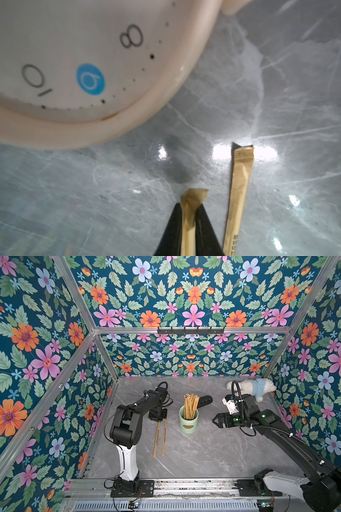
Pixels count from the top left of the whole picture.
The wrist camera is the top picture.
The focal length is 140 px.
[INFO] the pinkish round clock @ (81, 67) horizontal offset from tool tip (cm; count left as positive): 4
